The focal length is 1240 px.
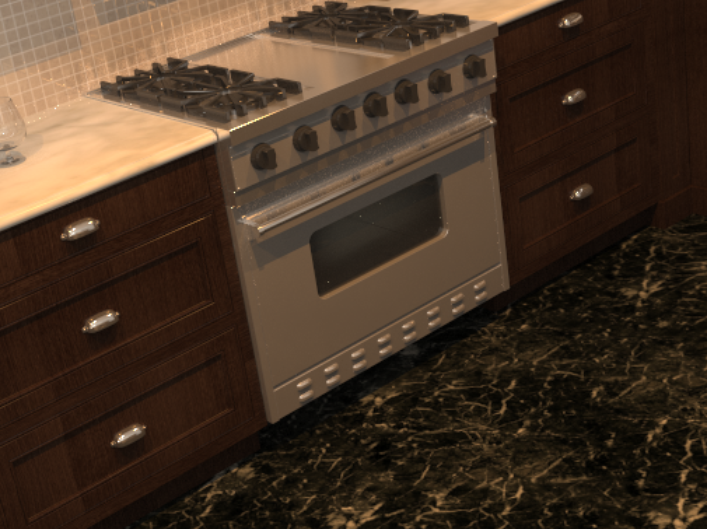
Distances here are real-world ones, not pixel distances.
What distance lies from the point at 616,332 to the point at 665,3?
1.07 metres

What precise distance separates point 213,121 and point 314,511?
970 mm

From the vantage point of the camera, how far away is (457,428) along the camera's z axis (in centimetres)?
326

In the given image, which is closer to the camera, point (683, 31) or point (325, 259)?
point (325, 259)

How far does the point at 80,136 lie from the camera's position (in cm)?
296

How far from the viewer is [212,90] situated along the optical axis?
9.98ft

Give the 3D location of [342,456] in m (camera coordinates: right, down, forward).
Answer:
(-0.03, 0.49, 3.20)

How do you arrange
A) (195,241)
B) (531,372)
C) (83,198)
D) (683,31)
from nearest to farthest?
(83,198) → (195,241) → (531,372) → (683,31)

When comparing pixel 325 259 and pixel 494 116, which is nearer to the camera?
pixel 325 259

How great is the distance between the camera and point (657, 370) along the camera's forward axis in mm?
3392

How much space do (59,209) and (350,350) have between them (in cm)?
99

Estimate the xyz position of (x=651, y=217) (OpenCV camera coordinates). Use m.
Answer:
(0.98, -0.16, 4.18)

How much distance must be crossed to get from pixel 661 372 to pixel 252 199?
48.0 inches

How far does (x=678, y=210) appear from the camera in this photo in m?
4.18

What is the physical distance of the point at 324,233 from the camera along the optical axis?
3180 millimetres

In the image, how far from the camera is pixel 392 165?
3205 millimetres

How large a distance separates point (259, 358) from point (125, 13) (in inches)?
40.3

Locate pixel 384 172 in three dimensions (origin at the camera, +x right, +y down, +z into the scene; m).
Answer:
(0.08, -0.24, 3.19)

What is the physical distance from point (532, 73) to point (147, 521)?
1645 mm

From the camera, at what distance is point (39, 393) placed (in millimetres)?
2721

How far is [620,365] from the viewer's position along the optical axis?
11.3 feet

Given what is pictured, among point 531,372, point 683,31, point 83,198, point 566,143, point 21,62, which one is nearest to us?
point 83,198

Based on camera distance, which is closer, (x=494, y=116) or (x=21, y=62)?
(x=21, y=62)
